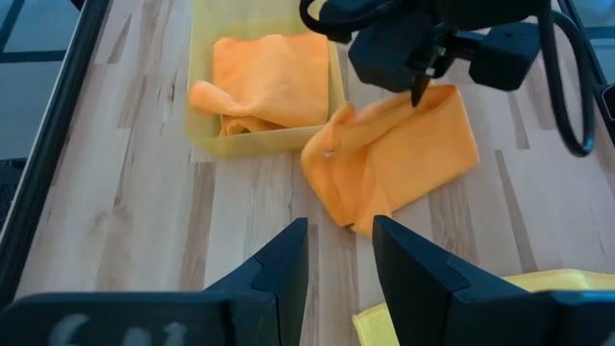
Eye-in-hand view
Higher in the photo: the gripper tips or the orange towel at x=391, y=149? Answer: the orange towel at x=391, y=149
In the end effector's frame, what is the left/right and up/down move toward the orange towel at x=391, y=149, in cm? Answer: 8.1 right and 3.6 down
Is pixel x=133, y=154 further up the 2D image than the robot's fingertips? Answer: yes
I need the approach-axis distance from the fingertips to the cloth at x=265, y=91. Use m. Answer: 0.278
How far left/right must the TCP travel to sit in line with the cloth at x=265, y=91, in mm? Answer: 63 left
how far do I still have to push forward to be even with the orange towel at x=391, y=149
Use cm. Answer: 24.5
